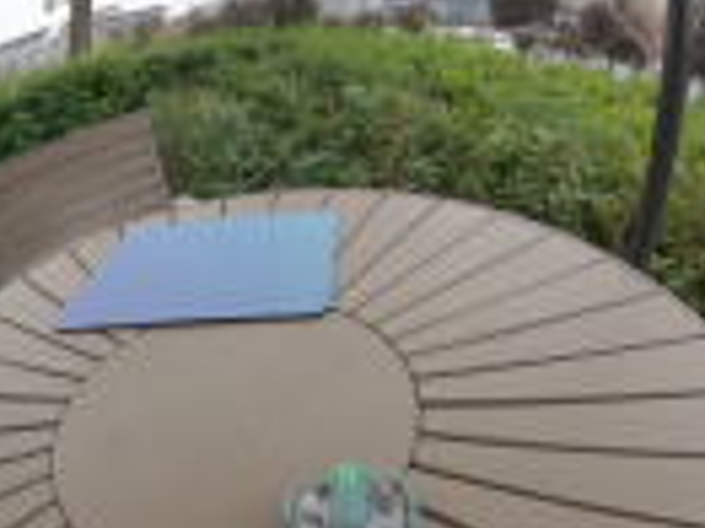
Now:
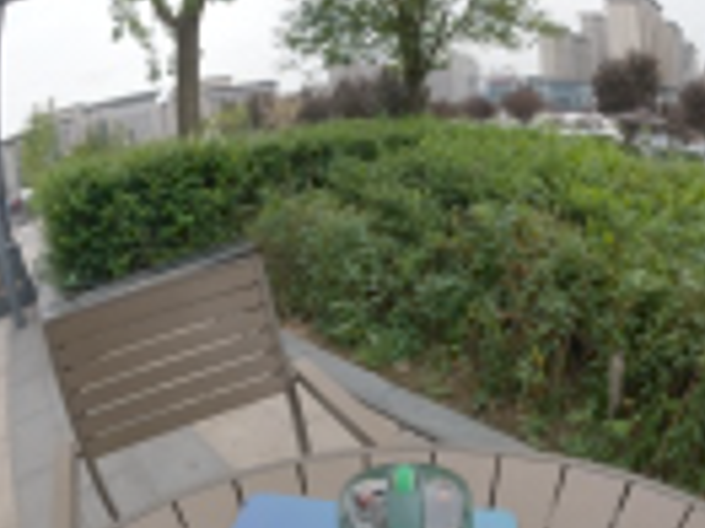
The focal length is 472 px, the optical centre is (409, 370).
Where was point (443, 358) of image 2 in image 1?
hidden
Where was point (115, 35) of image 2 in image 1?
out of view
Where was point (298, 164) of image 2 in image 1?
[184, 71]
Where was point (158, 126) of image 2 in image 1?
[47, 60]
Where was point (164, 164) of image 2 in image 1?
[57, 81]
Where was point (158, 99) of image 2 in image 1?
[48, 36]
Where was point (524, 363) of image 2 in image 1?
hidden
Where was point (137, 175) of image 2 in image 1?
[32, 94]
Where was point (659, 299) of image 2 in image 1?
[519, 158]
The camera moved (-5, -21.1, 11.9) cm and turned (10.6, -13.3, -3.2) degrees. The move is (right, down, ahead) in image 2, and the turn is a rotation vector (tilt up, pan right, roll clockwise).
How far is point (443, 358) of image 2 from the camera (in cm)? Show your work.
In image 1: hidden, so can't triangulate
Estimated depth ~ 212.7 cm
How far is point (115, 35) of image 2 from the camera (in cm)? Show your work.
In image 1: out of view, so can't triangulate
Estimated depth ~ 337.3 cm
